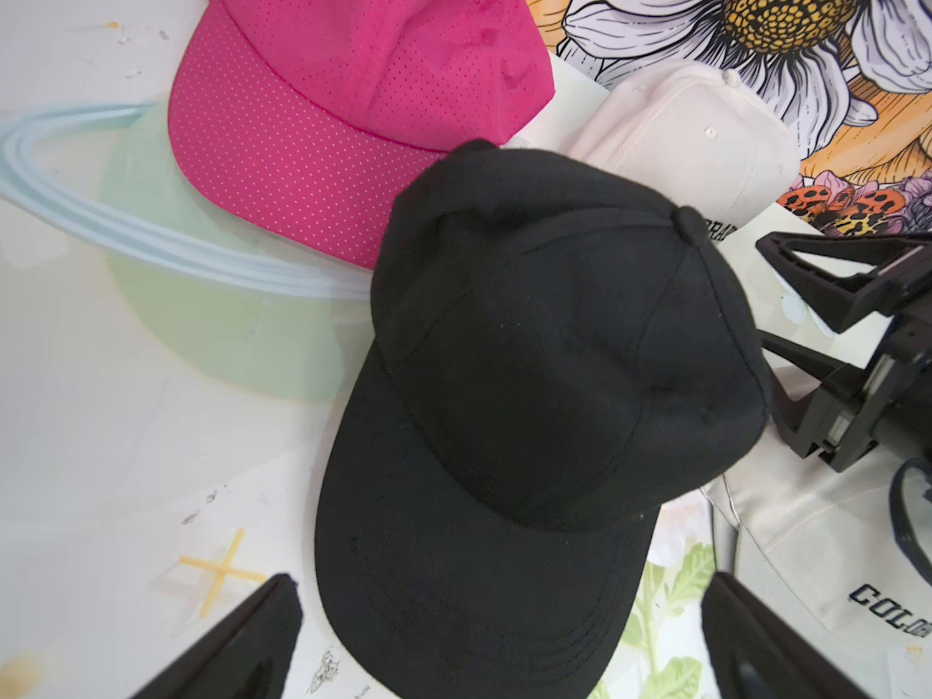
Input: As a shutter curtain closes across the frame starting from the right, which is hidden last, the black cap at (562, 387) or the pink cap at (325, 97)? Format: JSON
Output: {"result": "the pink cap"}
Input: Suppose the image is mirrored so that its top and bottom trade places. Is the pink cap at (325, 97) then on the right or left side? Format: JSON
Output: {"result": "left"}
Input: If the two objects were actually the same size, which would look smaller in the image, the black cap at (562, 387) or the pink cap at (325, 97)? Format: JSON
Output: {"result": "the pink cap"}
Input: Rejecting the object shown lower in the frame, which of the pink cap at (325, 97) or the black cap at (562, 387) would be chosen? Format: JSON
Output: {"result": "the pink cap"}
